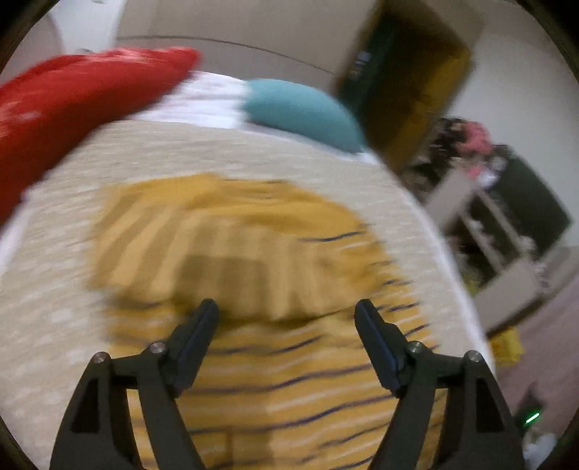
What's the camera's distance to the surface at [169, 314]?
Along the camera's viewing axis, the surface at [169, 314] is 176 millimetres out.

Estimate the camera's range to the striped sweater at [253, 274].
The distance between the lens and the striped sweater at [253, 274] is 235 millimetres.

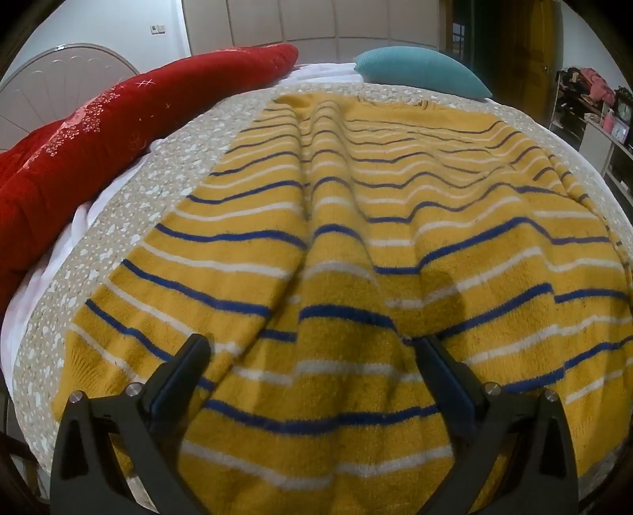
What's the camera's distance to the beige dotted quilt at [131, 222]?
Along the camera's viewing axis, the beige dotted quilt at [131, 222] is 186 millimetres out.

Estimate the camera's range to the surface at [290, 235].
The distance between the lens and the surface at [290, 235] is 125 millimetres.

